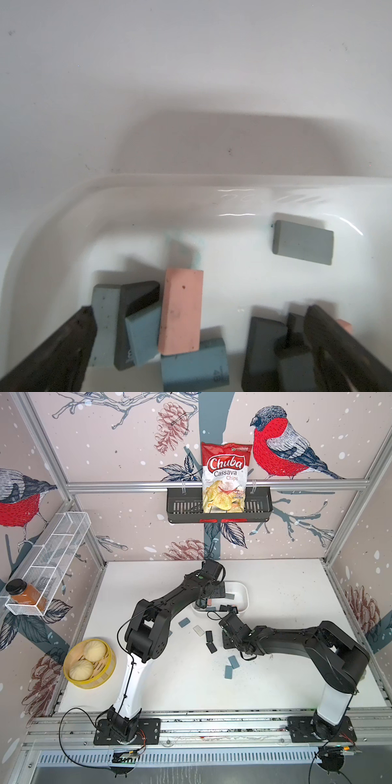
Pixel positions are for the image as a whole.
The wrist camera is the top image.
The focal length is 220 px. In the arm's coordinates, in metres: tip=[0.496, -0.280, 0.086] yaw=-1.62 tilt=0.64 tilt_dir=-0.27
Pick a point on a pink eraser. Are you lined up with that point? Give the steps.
Pink eraser: pixel (181, 312)
Going straight down, the gripper lands at: (185, 288)
Error right in the picture ≈ -0.003 m
Error up in the picture ≈ -0.013 m
Picture right, in the arm's axes = (cos(yaw), sin(yaw)) = (cos(-1.62), sin(-1.62)) = (-0.049, -0.999)
Picture up, in the arm's axes = (-sin(yaw), cos(yaw)) = (0.999, -0.049)
Move = error right * picture right + error up * picture up = -0.003 * (-0.049, -0.999) + (-0.013) * (0.999, -0.049) = (-0.013, 0.004) m
New position = tip + move = (0.496, -0.280) + (-0.013, 0.004) = (0.483, -0.276) m
Distance to move = sqrt((-0.013)^2 + 0.004^2) = 0.014 m
Lined up (within 0.02 m)? 0.014 < 0.02, so yes
